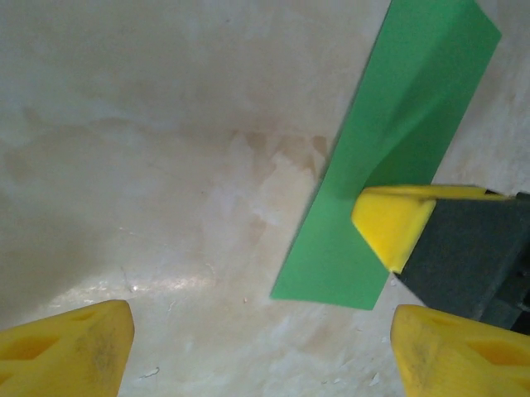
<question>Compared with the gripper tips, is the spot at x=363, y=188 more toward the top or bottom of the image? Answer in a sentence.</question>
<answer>The spot at x=363, y=188 is nearer the top of the image than the gripper tips.</answer>
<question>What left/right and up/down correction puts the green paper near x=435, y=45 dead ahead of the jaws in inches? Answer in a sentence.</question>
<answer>Centering the claw on the green paper near x=435, y=45 means moving it 3.9 in right and 2.8 in up.</answer>
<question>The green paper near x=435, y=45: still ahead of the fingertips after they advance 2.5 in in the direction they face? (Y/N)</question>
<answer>Y</answer>
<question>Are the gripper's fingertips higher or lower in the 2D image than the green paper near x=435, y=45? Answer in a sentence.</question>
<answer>In the 2D image, the gripper's fingertips appear lower than the green paper near x=435, y=45.</answer>
